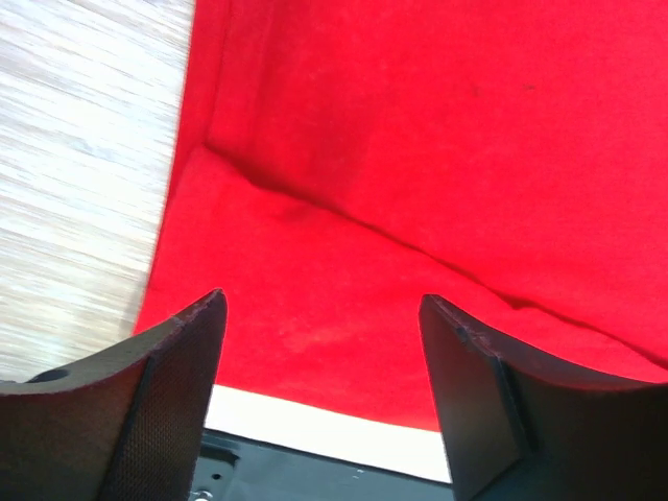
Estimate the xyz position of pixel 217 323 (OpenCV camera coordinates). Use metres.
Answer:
(-0.039, 0.024, 0.138)

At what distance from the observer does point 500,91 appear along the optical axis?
0.182 meters

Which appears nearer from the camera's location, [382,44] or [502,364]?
[502,364]

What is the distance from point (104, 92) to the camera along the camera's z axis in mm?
171

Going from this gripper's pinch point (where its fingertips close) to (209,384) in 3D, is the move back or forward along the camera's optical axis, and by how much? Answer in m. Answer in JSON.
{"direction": "back", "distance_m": 0.021}

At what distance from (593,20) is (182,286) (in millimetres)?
225

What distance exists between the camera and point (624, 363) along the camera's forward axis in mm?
255

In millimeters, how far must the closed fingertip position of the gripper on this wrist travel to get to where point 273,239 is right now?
65

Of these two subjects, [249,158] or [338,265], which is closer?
[249,158]

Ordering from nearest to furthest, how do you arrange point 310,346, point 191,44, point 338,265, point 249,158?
point 191,44
point 249,158
point 338,265
point 310,346

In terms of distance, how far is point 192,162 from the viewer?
0.606 feet

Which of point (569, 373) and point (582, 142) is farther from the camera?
point (582, 142)

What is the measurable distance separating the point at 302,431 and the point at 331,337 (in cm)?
7.9

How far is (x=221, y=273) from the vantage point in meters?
0.210

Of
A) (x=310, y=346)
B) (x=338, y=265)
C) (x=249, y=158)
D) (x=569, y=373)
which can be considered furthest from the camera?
(x=310, y=346)

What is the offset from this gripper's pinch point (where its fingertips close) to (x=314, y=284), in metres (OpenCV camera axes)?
(-0.007, -0.002, 0.067)

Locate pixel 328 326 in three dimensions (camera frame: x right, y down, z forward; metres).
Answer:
(-0.004, 0.041, 0.229)

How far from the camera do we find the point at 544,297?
23.0cm

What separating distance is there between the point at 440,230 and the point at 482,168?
0.036 meters

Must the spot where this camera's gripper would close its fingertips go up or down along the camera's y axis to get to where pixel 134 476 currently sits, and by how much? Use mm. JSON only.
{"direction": "down", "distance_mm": 25}

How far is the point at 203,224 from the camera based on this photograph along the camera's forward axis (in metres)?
0.197

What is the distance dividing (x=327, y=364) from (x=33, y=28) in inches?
8.21

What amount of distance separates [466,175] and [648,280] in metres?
0.131

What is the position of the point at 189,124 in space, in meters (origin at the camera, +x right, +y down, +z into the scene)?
(-0.064, -0.056, 0.178)

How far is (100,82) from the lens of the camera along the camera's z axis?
0.170 m

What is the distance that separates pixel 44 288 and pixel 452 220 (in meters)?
0.212

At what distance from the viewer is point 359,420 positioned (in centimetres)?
26.5
